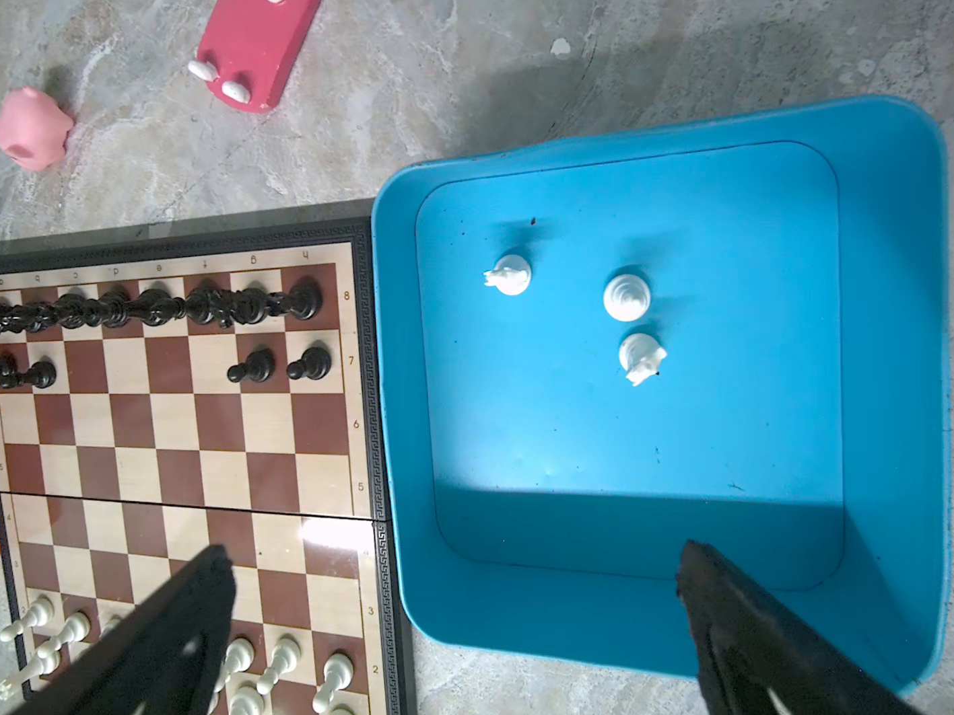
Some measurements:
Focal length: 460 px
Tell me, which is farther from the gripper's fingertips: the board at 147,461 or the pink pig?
pink pig
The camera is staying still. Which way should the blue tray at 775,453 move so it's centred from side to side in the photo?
left
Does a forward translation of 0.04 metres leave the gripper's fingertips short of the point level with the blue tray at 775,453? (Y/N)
Y
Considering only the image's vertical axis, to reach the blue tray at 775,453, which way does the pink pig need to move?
down
